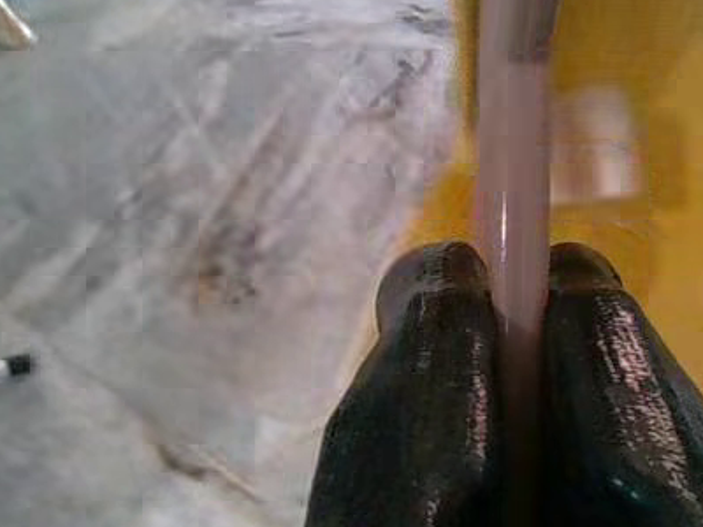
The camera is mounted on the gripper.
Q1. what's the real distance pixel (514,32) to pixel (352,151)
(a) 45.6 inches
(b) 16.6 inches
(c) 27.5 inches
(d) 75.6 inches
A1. (a)

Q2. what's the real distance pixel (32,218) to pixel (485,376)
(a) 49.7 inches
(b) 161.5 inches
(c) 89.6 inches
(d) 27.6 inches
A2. (a)

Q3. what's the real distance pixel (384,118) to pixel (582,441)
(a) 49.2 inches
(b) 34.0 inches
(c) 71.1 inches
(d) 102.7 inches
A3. (a)

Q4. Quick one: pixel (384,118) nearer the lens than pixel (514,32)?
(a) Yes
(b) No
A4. (b)

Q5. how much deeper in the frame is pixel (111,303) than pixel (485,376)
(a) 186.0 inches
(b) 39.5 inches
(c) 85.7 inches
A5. (b)

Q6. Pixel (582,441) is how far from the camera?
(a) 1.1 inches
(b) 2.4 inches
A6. (b)

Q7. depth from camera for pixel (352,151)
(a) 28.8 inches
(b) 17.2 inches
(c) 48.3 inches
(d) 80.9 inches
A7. (c)

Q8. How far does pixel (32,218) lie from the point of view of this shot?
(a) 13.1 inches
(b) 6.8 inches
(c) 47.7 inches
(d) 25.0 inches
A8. (c)

